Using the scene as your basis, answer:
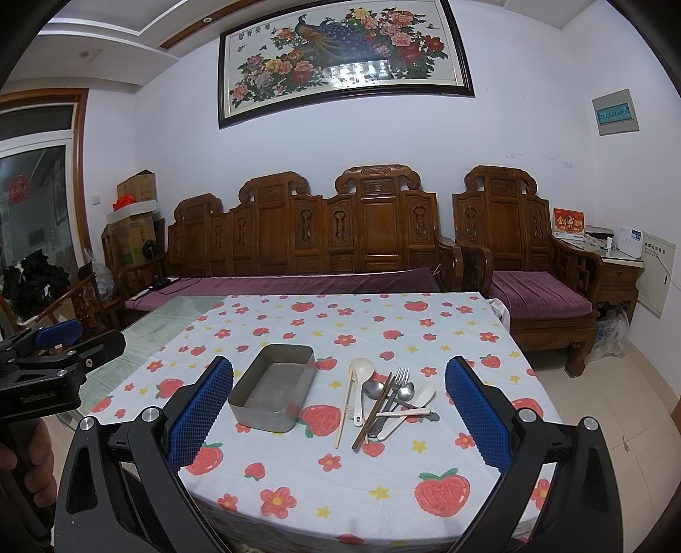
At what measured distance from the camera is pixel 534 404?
0.360m

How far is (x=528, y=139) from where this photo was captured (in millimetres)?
1181

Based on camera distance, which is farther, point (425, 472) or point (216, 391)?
point (425, 472)

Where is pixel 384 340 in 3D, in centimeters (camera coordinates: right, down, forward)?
(11.6, 13.9, 65.8)

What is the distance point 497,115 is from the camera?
118.8 cm

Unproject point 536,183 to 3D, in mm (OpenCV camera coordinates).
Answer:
(1286, -674, 1251)

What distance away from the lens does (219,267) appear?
1.809m

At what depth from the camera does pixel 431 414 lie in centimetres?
40.4

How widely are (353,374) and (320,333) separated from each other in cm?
21.6

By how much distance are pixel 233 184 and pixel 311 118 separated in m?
0.742

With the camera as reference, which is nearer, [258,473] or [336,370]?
[258,473]

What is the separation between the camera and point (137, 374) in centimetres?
54.2

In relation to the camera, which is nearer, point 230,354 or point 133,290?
point 230,354

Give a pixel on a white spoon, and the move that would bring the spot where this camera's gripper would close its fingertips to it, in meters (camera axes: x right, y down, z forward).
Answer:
(361,374), offset (0.045, 0.146, 0.392)

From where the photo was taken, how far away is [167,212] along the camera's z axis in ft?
6.281

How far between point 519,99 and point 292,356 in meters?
2.001

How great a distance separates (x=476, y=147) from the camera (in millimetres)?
1306

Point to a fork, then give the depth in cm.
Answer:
(398, 383), 50.1 cm

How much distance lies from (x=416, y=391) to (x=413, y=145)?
4.764 feet

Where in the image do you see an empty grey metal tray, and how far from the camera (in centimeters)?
(273, 387), 51.4 centimeters
